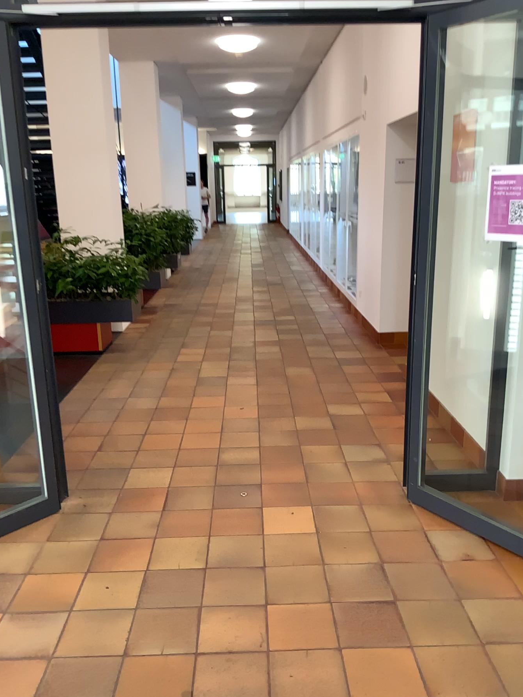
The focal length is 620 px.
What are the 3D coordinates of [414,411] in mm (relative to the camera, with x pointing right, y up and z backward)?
(778, -321, -3166)

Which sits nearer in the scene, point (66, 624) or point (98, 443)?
point (66, 624)

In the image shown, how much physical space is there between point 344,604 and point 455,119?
285 centimetres

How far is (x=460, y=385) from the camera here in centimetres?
398

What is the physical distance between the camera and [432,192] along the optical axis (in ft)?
10.0

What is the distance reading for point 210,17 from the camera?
8.89 feet

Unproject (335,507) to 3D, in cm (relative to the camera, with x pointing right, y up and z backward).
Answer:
(37, -80, -312)

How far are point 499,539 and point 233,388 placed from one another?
2511 mm

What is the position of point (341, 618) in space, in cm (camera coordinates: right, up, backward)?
(30, -101, -233)

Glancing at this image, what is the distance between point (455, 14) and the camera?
2.59m

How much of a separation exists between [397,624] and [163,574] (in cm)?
96

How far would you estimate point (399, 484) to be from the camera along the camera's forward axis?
10.9ft

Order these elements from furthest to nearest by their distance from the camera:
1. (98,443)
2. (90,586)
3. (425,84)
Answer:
(98,443), (425,84), (90,586)

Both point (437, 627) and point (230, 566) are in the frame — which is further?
point (230, 566)

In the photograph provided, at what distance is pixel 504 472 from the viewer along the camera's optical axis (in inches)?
128

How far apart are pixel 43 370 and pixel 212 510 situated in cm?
110

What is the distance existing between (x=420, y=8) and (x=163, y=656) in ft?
9.17

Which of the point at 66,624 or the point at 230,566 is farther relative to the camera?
the point at 230,566

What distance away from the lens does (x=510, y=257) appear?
288 cm

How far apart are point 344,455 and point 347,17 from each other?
7.61 feet

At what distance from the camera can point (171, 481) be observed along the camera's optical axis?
3.41m

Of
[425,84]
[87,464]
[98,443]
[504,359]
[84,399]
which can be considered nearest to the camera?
[425,84]

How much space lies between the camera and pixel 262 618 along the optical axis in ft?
7.68
